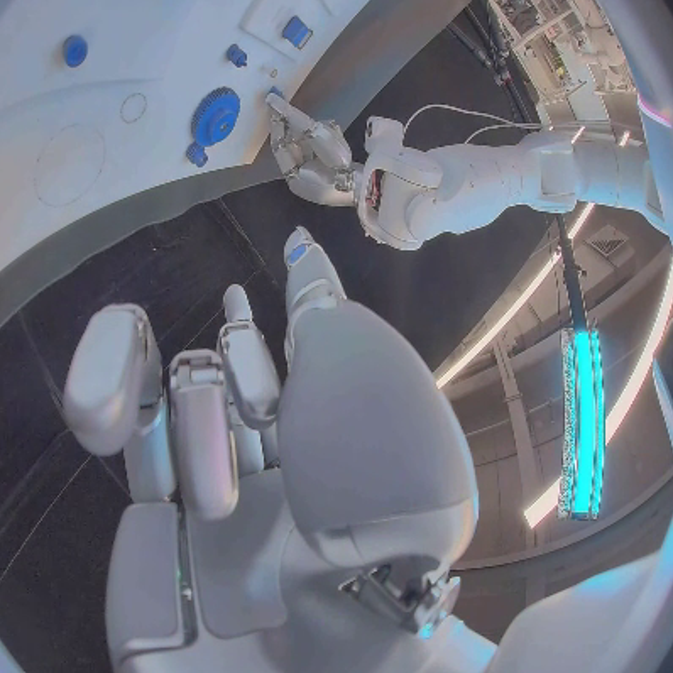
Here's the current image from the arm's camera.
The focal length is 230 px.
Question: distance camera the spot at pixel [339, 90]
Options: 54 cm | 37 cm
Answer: 37 cm

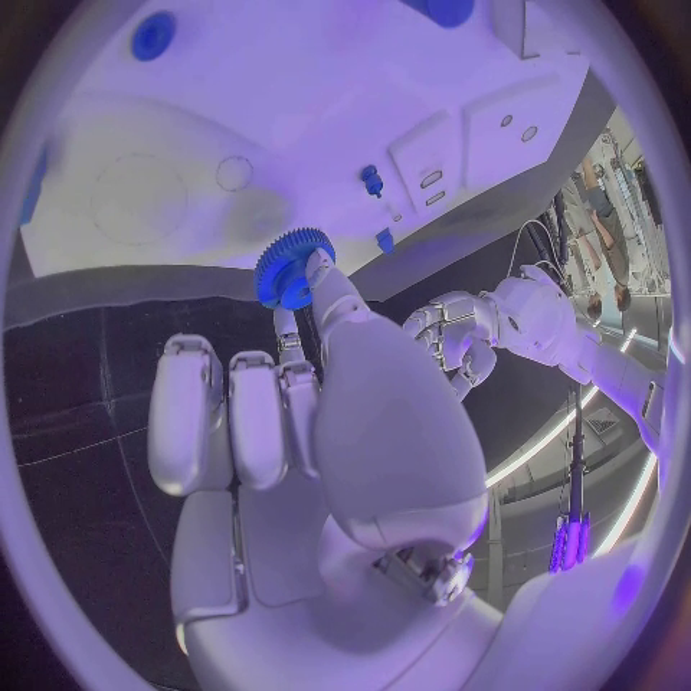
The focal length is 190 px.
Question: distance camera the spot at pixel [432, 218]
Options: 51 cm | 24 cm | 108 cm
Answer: 24 cm

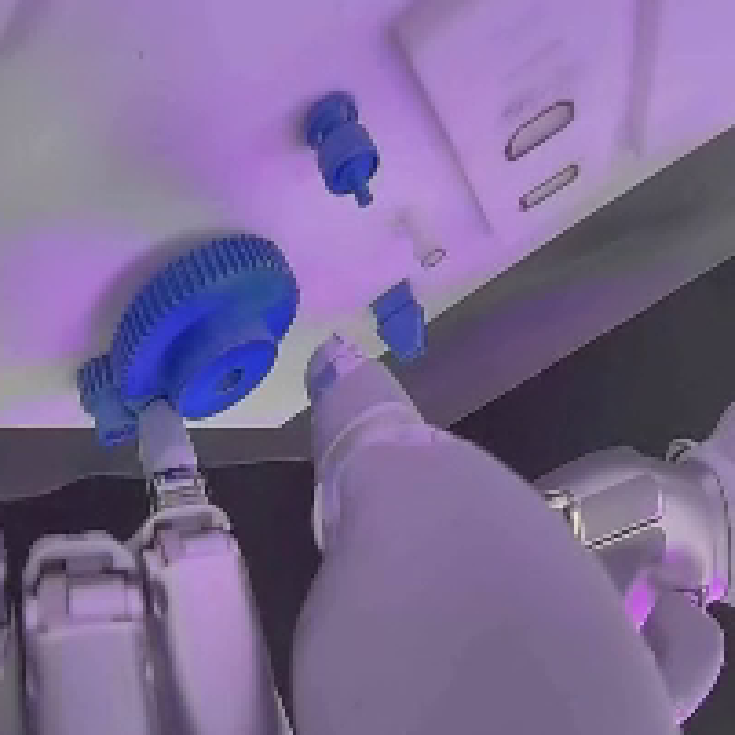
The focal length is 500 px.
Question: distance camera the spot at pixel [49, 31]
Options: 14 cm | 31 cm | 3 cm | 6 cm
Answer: 6 cm

